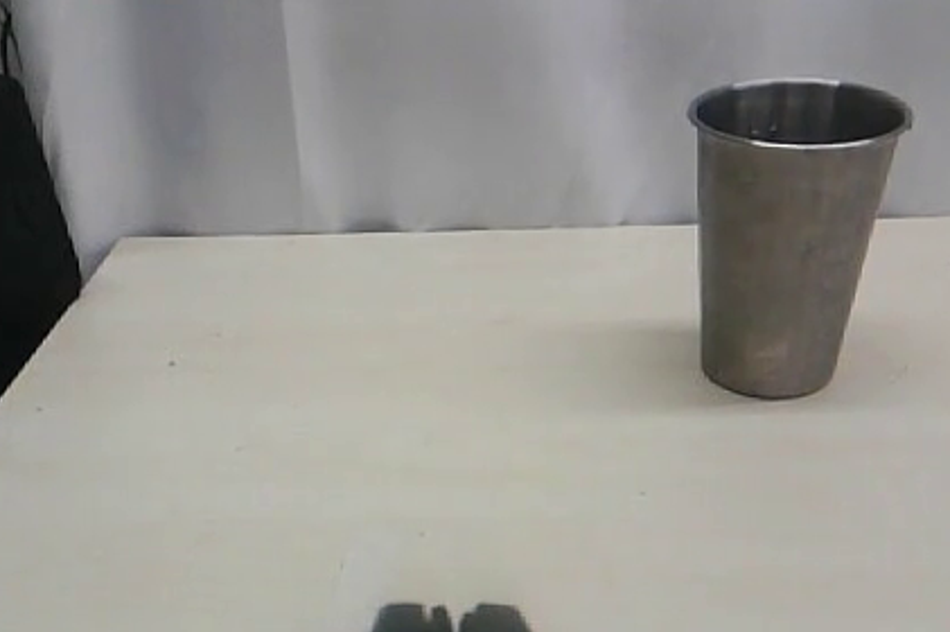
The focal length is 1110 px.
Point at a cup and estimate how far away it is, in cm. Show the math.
Location: (793, 233)
Opposite edges: (801, 80), (801, 396)
Size in pixels = 396 - 80 = 316 px
Physical size ≈ 14.0 cm
Distance = focal length · physical size / size in pixels = 1110 · 14.0 / 316 = 49.2 cm
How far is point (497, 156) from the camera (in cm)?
66.1
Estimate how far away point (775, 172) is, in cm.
44.0
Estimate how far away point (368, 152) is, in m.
0.66
